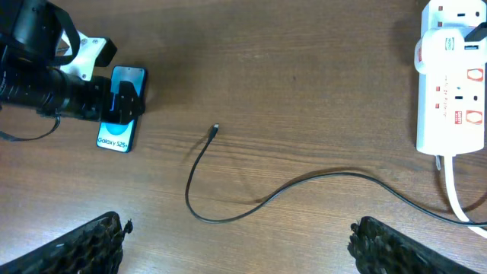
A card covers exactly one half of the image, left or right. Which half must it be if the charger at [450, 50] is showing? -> Left
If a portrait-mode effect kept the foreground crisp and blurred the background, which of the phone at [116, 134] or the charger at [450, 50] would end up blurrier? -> The phone
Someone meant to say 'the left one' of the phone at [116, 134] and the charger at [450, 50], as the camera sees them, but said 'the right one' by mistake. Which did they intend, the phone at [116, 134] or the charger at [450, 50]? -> The phone
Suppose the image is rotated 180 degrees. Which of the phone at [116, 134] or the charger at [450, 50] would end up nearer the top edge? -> The phone
